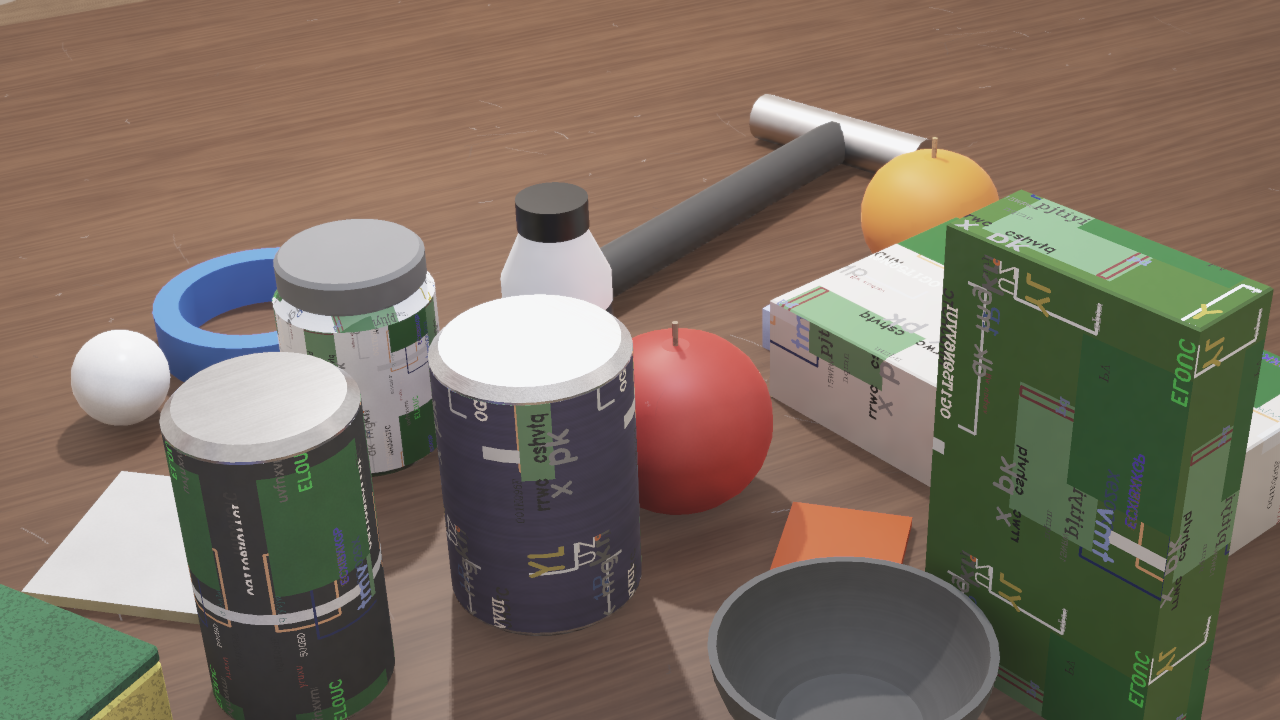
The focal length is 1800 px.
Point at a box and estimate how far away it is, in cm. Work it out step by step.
Position in the image: (1090, 454)
Opposite edges: (933, 437), (1239, 489)
Apparent size = sqrt((1239 - 933)**2 + (489 - 437)**2) = 310 px
Real size ~ 10.2 cm
Depth = focal length * real size / apparent size = 1800 * 10.2 / 310 = 59.2 cm
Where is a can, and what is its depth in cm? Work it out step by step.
Position in the image: (281, 536)
Opposite edges: (185, 551), (377, 526)
Apparent size = sqrt((377 - 185)**2 + (551 - 526)**2) = 194 px
Real size ~ 6.4 cm
Depth = focal length * real size / apparent size = 1800 * 6.4 / 194 = 59.4 cm
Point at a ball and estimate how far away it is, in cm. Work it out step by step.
Position in the image: (120, 377)
Opposite edges: (71, 378), (169, 378)
Apparent size = 169 - 71 = 98 px
Real size ~ 4.2 cm
Depth = focal length * real size / apparent size = 1800 * 4.2 / 98 = 77.1 cm
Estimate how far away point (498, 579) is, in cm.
66.1
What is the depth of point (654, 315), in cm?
88.3
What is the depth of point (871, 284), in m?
0.799
